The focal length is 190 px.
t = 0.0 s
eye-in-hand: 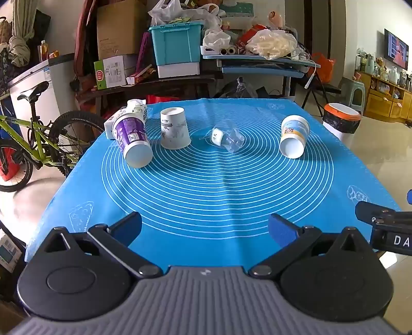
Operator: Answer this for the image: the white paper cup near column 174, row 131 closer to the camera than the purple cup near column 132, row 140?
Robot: no
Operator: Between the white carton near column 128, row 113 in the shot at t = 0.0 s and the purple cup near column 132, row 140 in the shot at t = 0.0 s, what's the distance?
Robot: 10.2 cm
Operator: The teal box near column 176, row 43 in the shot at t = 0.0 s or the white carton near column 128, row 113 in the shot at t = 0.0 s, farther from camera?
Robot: the teal box
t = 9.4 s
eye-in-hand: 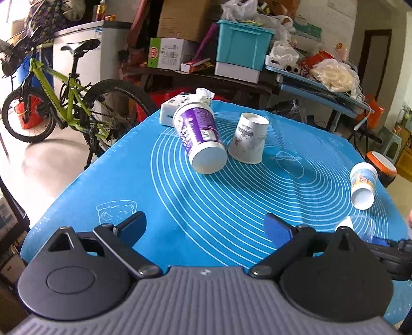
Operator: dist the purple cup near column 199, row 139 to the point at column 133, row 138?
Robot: 14.9 cm
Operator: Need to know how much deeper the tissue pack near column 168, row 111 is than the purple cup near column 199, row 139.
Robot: 11.8 cm
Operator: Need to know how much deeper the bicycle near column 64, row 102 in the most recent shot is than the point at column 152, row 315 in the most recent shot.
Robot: 68.8 cm
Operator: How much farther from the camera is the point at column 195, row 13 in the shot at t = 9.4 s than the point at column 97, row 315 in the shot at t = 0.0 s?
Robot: 82.3 cm
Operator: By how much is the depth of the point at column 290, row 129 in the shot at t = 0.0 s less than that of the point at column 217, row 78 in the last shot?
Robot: 66.9 cm
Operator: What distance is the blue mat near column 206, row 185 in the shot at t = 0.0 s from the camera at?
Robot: 30.3 cm
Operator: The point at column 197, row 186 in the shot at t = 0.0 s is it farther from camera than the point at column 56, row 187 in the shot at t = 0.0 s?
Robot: no
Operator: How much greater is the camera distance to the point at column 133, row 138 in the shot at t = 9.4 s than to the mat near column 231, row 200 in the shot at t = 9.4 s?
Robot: 9.0 cm
